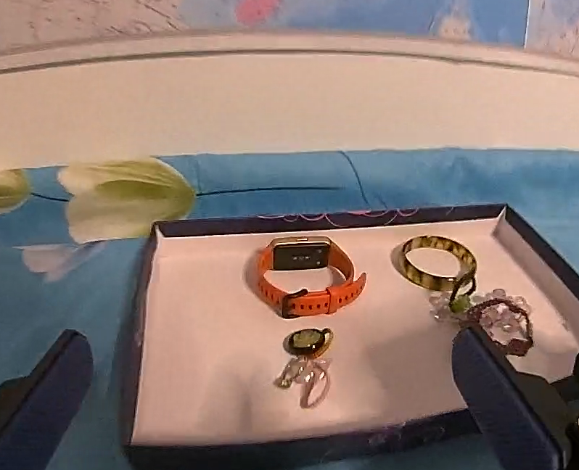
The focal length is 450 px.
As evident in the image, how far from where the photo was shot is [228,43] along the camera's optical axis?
0.348 m

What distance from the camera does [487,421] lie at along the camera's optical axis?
0.293 feet

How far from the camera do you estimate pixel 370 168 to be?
1.331ft

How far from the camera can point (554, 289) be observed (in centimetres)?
29.8

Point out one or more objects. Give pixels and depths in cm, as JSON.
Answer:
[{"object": "tray", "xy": [136, 318], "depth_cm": 23.6}]

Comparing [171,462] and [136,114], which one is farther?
[136,114]

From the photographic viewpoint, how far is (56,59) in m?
0.325

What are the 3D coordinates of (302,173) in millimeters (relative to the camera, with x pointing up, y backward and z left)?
(55, -398, -12)

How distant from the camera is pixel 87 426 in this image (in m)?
0.200

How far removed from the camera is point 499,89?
1.341ft

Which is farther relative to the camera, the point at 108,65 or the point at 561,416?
the point at 108,65

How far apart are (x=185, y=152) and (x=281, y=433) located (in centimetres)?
26.5

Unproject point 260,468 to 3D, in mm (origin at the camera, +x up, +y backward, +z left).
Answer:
(-109, -187, 12)

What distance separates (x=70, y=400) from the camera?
0.093 meters

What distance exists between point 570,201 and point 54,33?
56.9 cm

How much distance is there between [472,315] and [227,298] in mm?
162

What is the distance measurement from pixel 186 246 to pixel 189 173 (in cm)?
8.4

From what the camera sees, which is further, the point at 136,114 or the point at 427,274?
the point at 136,114
